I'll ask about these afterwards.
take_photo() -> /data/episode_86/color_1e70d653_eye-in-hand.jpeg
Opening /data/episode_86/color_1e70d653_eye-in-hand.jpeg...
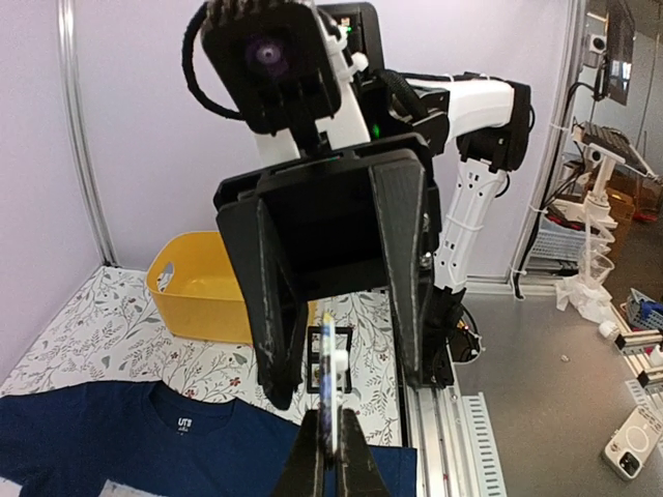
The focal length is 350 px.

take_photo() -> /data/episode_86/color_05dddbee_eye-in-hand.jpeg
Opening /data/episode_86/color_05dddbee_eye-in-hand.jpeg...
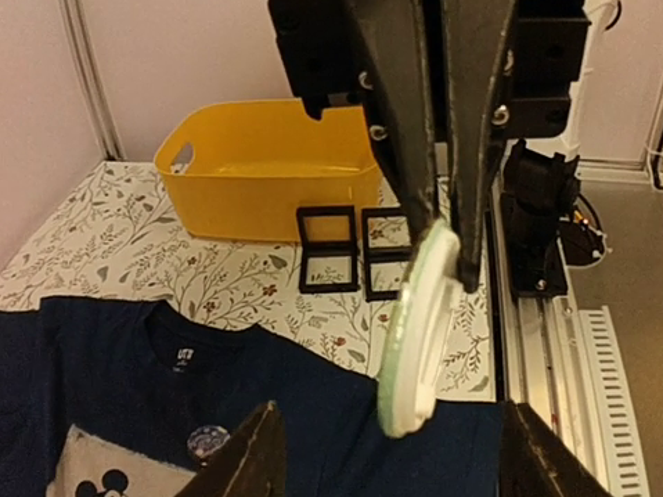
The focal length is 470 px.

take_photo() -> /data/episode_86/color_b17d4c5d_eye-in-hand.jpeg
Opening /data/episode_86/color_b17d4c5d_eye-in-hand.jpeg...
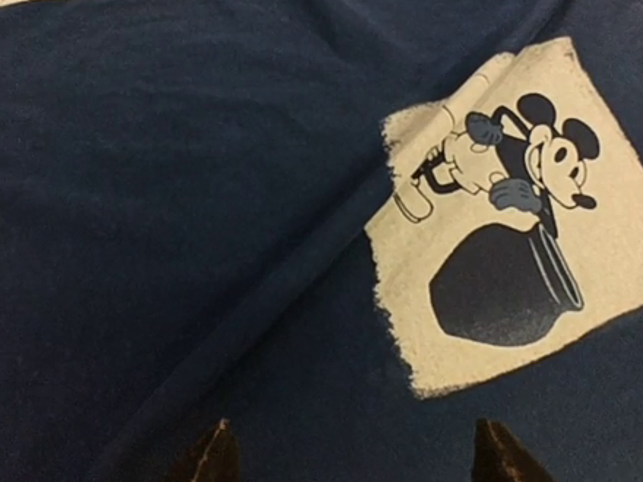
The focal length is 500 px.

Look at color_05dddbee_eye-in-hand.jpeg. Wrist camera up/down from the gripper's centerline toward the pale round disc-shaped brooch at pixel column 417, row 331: Up.
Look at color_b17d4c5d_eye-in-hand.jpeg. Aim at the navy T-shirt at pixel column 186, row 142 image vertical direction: Up.
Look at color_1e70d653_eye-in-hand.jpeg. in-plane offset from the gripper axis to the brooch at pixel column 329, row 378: 0.000 m right, 0.020 m up.
